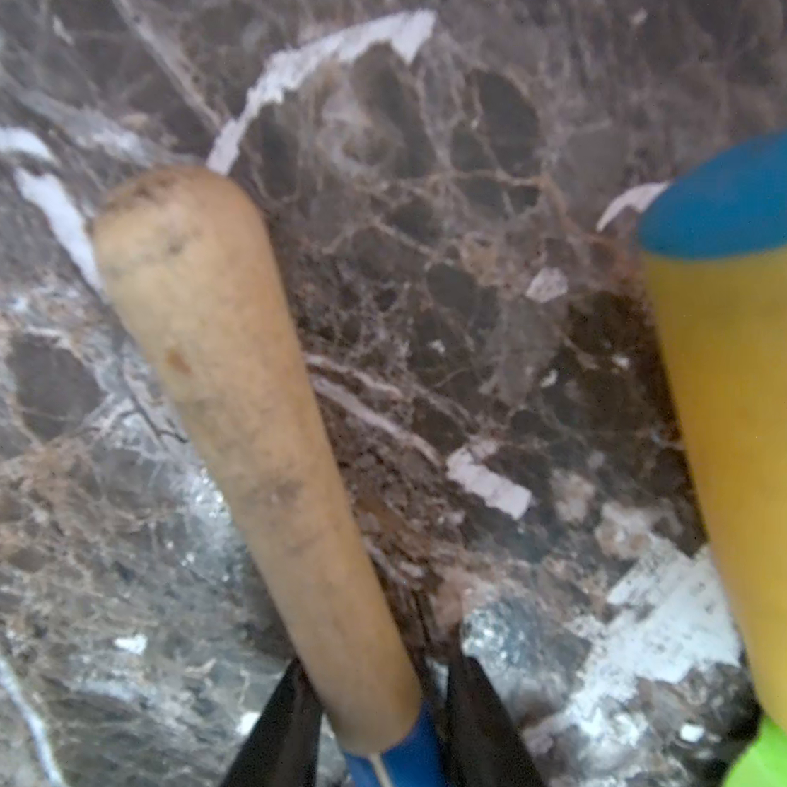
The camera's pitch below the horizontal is 75°.
